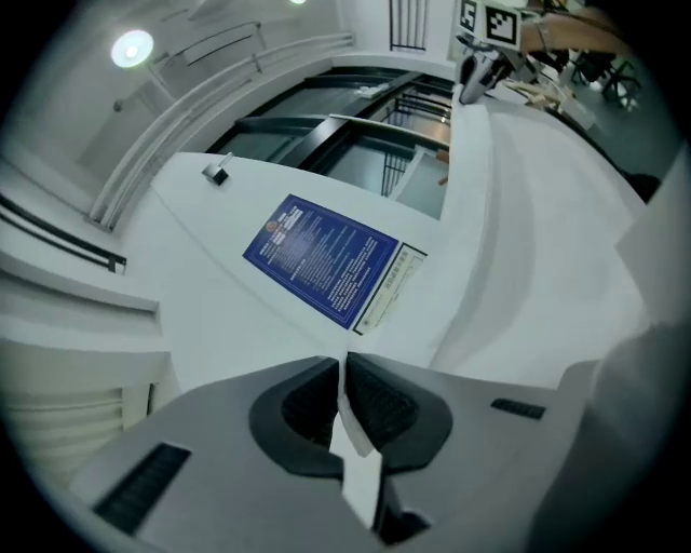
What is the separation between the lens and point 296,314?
1.512 feet

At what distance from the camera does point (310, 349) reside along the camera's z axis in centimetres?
43.2

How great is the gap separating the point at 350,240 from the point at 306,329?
0.298 meters

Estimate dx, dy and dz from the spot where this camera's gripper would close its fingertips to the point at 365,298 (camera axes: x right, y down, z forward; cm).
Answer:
(4.8, 1.1, 33.7)

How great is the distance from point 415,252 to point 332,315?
1.010ft

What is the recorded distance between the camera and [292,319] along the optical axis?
18.09 inches

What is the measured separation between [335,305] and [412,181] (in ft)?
3.450

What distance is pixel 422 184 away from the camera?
3.260 feet

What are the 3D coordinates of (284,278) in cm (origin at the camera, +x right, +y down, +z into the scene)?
(-19.0, 0.9, 49.3)

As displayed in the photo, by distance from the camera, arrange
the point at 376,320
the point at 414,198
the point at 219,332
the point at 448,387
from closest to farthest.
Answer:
1. the point at 448,387
2. the point at 376,320
3. the point at 219,332
4. the point at 414,198

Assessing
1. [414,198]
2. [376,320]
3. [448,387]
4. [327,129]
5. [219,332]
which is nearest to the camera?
[448,387]

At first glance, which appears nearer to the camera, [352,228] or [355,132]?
[352,228]

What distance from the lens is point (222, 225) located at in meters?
0.607

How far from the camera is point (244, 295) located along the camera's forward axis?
0.503 metres

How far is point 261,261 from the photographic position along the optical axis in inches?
20.53

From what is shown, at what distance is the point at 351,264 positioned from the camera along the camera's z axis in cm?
47.7

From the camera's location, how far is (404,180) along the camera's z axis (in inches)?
40.06

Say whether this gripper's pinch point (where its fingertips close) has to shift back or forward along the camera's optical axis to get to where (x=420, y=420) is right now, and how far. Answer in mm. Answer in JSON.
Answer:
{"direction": "back", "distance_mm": 67}

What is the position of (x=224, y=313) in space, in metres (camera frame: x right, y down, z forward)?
(-0.434, 0.138, 0.499)

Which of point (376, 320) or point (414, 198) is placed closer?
point (376, 320)

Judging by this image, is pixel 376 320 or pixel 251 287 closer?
pixel 376 320

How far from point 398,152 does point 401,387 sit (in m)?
1.565

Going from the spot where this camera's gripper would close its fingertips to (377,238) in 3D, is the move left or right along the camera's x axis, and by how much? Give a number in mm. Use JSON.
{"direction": "right", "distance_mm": 90}

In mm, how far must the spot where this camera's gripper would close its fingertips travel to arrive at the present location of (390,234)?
439

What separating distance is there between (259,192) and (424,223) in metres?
0.676

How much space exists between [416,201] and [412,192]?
3.07 inches

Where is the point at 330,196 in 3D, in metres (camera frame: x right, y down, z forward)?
(-0.052, -0.289, 0.560)
